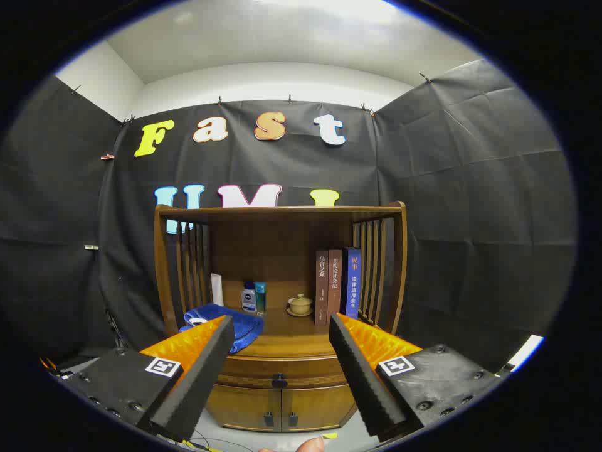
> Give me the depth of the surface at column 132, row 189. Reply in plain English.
I'd estimate 93.8cm.
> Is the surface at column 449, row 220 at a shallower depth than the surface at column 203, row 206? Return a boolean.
True
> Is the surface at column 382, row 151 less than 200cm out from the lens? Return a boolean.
True
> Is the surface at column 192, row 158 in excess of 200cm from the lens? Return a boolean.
False
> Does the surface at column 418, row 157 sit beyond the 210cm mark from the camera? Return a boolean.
False
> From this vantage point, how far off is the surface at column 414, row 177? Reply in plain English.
That's 97.6cm.
